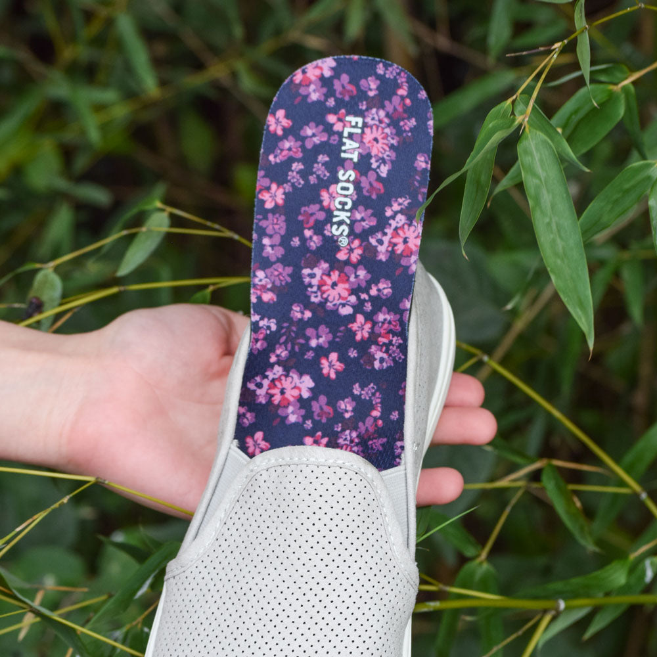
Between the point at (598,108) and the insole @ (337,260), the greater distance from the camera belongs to the insole @ (337,260).
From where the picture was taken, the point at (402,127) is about 43 cm away.
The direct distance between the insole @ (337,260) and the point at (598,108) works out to 12 cm.
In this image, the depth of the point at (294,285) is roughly 43 cm.
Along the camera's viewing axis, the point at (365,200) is 43 cm out.
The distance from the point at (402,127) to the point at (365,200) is 3 cm.
